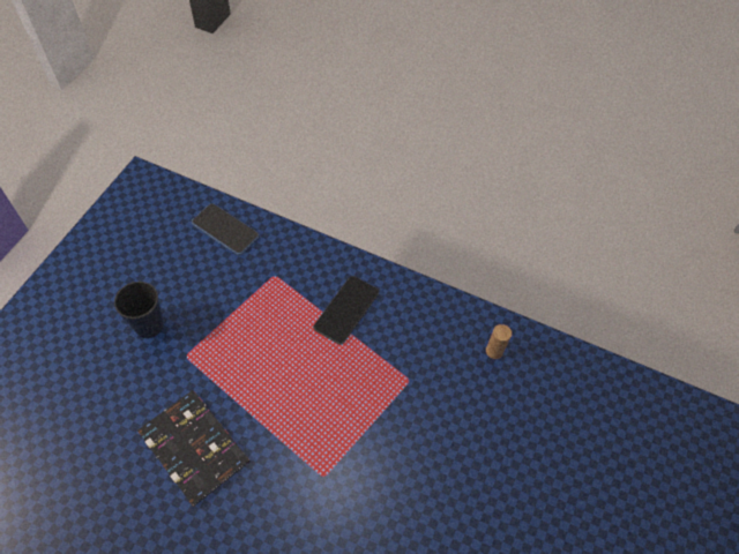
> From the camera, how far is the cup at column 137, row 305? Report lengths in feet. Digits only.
5
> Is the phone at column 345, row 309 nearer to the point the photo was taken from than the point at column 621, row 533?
no
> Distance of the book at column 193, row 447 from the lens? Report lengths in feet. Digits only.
4
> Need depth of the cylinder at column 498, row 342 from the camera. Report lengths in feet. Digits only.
4
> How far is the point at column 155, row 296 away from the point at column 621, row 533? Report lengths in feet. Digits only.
3
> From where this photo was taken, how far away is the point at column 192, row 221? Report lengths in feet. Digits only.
5
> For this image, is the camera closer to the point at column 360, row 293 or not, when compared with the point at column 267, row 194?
yes
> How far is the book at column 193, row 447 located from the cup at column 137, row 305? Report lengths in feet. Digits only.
1
